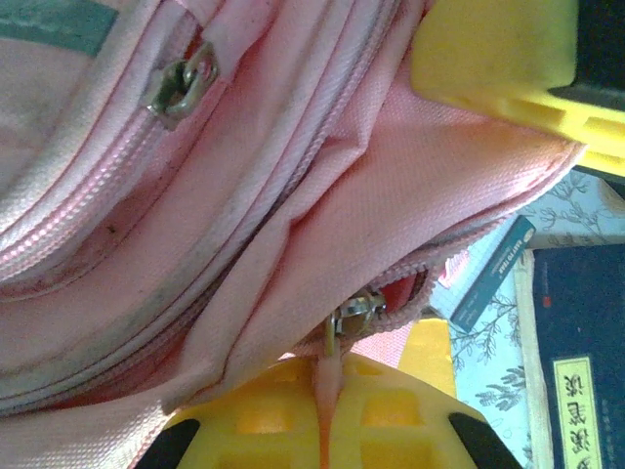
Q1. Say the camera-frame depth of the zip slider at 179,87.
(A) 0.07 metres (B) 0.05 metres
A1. (A)

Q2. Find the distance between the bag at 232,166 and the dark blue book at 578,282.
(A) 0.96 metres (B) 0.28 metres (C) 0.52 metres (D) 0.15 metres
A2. (B)

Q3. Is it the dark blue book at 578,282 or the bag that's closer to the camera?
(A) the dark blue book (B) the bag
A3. (B)

